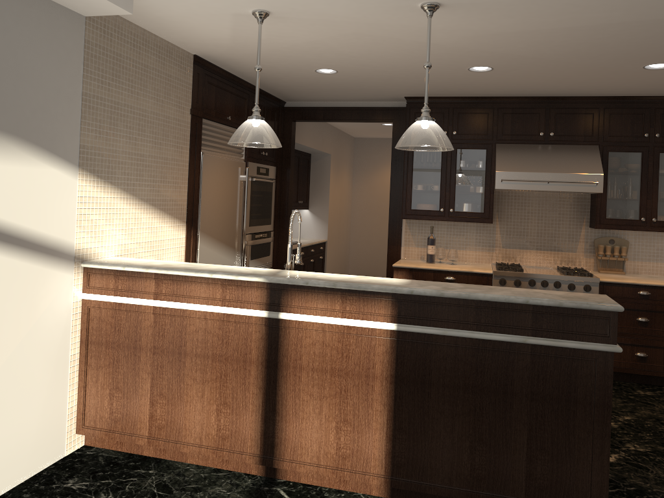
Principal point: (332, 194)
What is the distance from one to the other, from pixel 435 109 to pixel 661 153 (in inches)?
83.2

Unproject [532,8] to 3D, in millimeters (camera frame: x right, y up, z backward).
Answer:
(1083, 1008, -3088)

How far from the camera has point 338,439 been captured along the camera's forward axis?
9.59 feet

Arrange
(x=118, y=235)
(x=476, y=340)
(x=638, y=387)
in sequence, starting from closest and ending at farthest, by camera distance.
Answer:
1. (x=476, y=340)
2. (x=118, y=235)
3. (x=638, y=387)

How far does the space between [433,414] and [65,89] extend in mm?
2573

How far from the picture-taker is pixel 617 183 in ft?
17.6

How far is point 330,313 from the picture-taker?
116 inches

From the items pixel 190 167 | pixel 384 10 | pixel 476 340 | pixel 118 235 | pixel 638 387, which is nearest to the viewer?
pixel 476 340

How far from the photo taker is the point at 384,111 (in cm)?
622

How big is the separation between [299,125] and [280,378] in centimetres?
433

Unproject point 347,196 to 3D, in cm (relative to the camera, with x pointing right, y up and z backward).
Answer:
(25, -2, -955)

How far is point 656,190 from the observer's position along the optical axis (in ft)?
17.3

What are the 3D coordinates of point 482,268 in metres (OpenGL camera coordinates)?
(1.43, -0.70, -5.46)

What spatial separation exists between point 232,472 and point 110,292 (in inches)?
47.6

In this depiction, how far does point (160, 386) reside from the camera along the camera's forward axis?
318 centimetres

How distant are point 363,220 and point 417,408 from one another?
7068 mm

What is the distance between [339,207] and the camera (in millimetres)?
9059

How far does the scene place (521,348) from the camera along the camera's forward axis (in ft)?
8.86

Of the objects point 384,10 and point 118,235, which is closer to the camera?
point 384,10

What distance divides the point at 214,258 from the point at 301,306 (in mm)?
2138

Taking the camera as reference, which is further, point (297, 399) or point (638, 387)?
point (638, 387)

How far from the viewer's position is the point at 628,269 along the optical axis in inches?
220

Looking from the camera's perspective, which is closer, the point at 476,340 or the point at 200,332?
the point at 476,340
